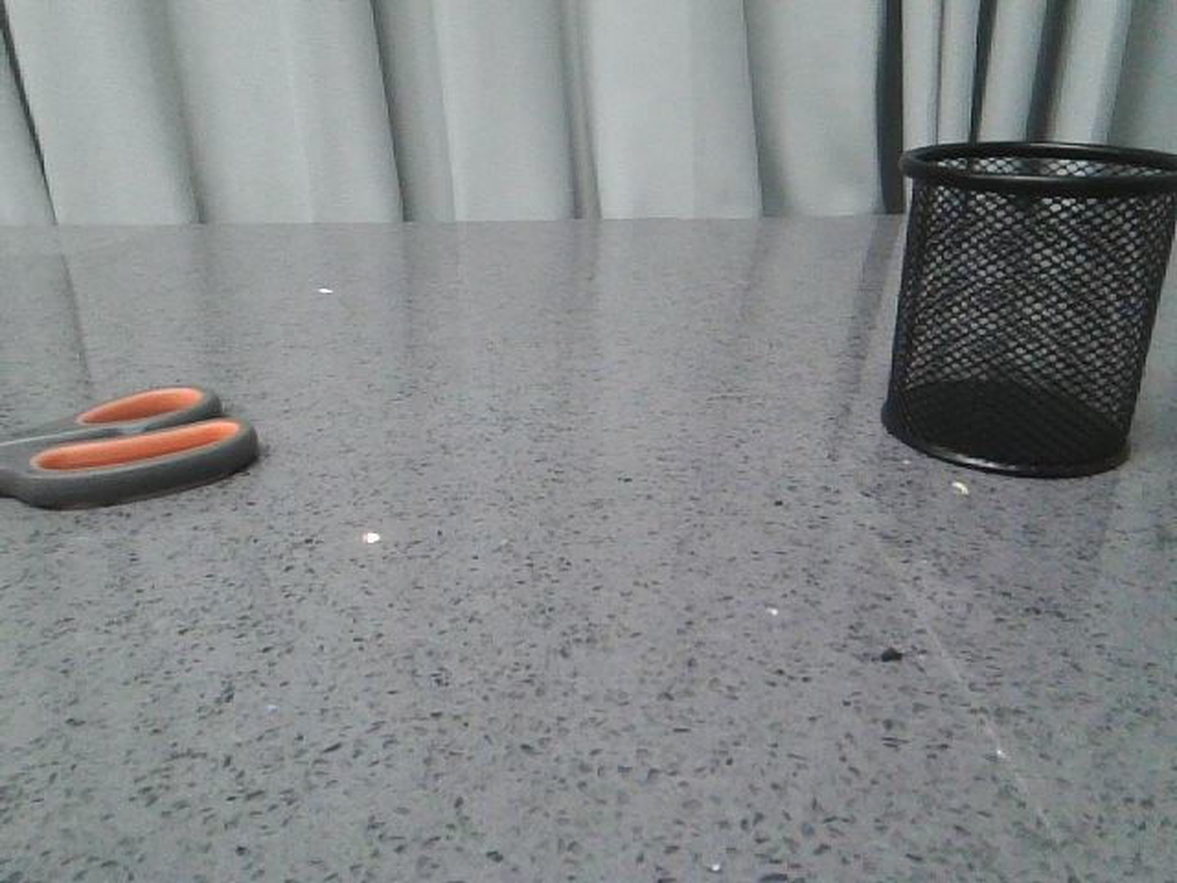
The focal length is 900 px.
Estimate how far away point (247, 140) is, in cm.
72.2
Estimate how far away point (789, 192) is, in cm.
74.4
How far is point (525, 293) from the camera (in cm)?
73.2
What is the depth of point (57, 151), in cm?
68.1
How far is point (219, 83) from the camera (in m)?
0.709
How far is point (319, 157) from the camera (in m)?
0.685
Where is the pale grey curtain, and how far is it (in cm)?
(306, 109), 67.1 cm
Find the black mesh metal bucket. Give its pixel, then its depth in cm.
(1021, 326), 28.1 cm
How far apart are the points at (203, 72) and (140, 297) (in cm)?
18.3
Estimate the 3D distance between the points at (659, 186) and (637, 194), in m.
0.018
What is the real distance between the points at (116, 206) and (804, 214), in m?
0.543
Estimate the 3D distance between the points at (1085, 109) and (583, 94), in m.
0.385
